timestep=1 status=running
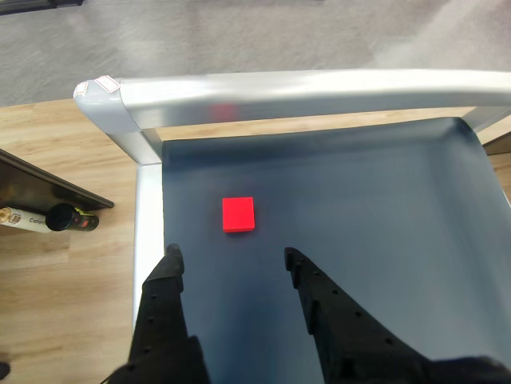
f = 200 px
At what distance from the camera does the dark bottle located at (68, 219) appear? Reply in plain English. The camera is 763 millimeters from the dark bottle located at (68, 219).
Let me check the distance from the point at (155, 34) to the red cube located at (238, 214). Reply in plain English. 1678 millimeters or so.
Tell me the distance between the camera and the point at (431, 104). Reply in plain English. Depth: 202 millimeters.
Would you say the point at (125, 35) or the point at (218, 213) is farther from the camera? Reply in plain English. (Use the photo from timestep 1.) The point at (125, 35) is deeper.
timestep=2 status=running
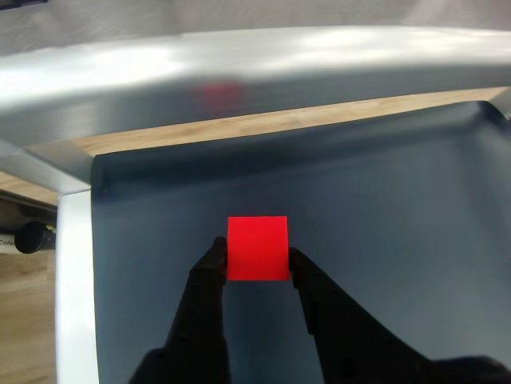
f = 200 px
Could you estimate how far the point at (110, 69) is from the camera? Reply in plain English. 79 millimeters from the camera.
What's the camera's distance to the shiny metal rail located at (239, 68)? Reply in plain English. Its depth is about 88 millimeters.
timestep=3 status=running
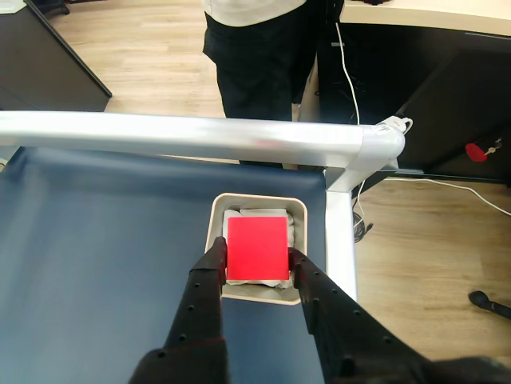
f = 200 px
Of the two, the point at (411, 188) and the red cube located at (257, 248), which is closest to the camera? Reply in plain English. It looks like the red cube located at (257, 248) is nearer.
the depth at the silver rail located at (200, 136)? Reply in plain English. 165 millimeters from the camera.
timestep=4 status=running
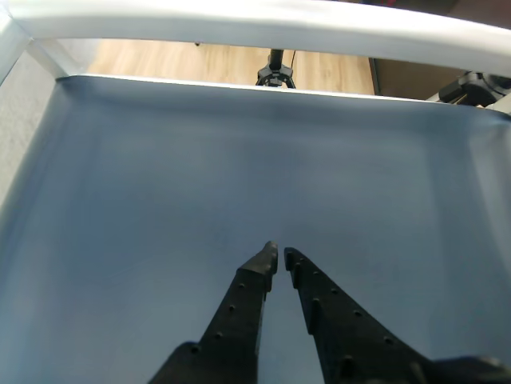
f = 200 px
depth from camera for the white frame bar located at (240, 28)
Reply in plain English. Approximately 182 millimeters.
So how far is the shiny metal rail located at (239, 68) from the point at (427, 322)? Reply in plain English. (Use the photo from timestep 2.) They're about 225 millimeters apart.
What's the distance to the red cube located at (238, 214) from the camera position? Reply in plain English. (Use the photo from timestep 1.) 189 millimeters from the camera.
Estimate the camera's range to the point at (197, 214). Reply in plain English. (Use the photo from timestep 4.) Roughly 212 millimeters.
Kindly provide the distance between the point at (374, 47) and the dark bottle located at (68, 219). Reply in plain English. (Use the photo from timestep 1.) Approximately 2102 millimeters.
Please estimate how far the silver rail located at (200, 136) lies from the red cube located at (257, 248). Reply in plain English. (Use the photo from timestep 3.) They're about 104 millimeters apart.
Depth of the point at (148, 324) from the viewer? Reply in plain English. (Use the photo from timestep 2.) The depth is 135 millimeters.
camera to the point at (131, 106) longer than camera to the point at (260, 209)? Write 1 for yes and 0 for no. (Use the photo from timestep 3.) 1
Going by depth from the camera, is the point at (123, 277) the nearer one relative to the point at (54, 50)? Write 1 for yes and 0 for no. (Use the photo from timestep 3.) 1
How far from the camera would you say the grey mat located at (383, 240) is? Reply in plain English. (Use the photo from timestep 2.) Maybe 168 millimeters.
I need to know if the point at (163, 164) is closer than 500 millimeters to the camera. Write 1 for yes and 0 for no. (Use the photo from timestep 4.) 1
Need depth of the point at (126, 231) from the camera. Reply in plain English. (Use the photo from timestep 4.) Looks like 205 millimeters.
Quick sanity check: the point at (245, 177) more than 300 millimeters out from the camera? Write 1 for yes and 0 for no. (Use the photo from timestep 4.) 0
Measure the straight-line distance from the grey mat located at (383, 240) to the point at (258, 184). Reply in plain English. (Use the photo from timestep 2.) The distance is about 117 millimeters.
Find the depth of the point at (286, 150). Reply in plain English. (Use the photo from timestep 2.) 183 millimeters.
